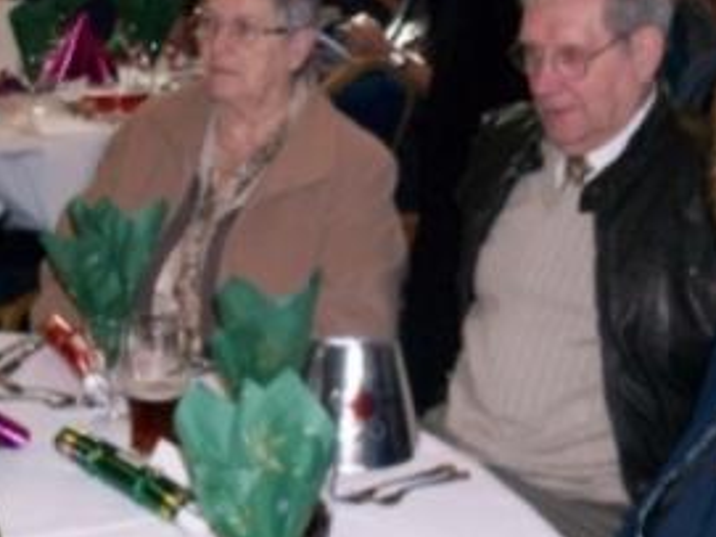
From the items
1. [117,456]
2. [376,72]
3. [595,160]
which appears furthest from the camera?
[376,72]

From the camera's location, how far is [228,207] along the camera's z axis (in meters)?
2.66

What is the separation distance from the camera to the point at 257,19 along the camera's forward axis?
2686mm

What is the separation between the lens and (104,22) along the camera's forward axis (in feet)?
18.9

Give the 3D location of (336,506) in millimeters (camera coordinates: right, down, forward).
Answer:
(-22, 267, 1884)

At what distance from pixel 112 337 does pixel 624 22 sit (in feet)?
2.88

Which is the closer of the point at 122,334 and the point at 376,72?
the point at 122,334

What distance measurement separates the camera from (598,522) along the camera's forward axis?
91.7 inches

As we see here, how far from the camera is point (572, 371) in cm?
237

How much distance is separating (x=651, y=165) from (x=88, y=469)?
0.92 meters

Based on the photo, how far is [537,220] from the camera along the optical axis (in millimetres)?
2457

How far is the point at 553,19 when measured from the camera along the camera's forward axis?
94.9 inches

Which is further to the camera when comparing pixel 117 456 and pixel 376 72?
pixel 376 72

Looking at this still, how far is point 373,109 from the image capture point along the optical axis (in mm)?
3999

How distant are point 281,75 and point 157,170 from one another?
26 centimetres

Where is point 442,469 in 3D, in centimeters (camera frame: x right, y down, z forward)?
(10, 24, 198)

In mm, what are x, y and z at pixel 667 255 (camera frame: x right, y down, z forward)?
(441, -18, 2330)

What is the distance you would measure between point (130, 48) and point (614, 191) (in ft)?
8.79

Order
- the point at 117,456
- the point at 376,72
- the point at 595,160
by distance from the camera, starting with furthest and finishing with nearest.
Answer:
1. the point at 376,72
2. the point at 595,160
3. the point at 117,456

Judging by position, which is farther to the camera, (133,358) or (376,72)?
(376,72)

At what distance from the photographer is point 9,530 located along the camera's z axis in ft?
6.02

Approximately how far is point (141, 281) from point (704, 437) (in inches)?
28.9

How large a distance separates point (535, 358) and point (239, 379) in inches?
26.2
